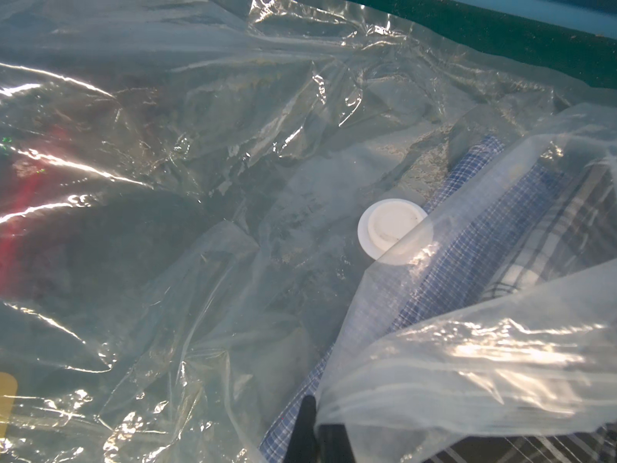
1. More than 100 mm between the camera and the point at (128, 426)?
yes
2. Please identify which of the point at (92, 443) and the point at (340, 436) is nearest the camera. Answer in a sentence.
Of the point at (92, 443) and the point at (340, 436), the camera is closer to the point at (340, 436).
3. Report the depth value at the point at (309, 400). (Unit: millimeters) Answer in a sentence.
From the viewpoint of this photo, the point at (309, 400) is 84 mm away.
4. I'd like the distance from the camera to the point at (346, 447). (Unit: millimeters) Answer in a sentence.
In this image, the depth of the point at (346, 447) is roughly 65 mm.
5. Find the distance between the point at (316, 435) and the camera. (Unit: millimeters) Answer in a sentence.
The point at (316, 435) has a depth from the camera of 71 mm.
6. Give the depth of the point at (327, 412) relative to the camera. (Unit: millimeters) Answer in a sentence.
By my estimate, the point at (327, 412) is 78 mm from the camera.
